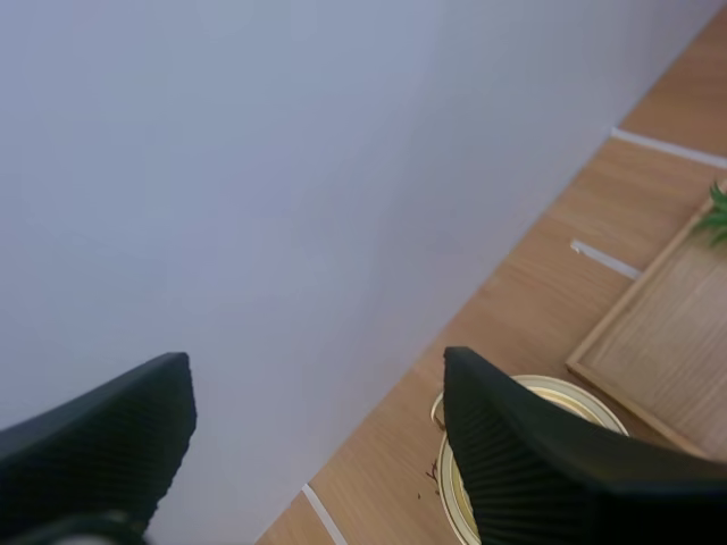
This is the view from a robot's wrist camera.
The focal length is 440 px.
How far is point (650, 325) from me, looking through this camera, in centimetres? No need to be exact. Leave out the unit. 44
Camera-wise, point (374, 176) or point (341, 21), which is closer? point (341, 21)
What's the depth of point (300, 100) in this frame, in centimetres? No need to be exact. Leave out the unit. 31
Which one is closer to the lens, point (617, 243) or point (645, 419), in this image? point (645, 419)
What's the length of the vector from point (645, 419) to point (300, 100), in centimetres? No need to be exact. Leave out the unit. 40
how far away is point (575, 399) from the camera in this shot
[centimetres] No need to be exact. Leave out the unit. 39
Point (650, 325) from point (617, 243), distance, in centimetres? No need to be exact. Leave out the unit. 11
